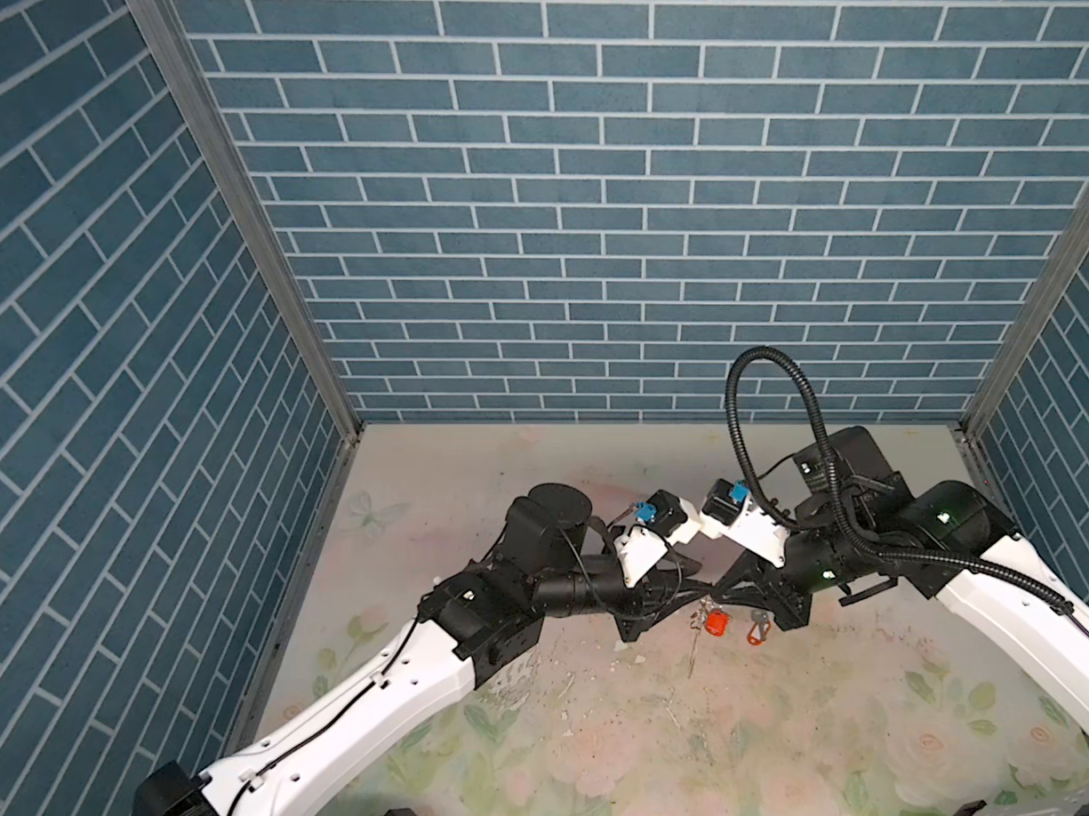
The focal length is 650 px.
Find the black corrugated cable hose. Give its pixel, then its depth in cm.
(887, 555), 50.3 cm
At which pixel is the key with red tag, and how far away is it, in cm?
(757, 635), 95.7 cm
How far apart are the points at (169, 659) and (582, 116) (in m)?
0.850
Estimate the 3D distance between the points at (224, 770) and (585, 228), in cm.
80.8
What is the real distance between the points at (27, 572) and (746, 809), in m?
0.797
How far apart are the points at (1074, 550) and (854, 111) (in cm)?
71.7
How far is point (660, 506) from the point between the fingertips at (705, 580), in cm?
14.0
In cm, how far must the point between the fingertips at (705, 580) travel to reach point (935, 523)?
25.9
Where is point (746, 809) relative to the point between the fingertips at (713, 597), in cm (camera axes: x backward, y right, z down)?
-12.4, 5.5, 28.5
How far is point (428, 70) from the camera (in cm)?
80.7
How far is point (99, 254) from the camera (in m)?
0.684
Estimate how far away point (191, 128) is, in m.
0.826
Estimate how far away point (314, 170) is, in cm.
90.3
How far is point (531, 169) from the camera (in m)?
0.903
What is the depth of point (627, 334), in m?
1.114
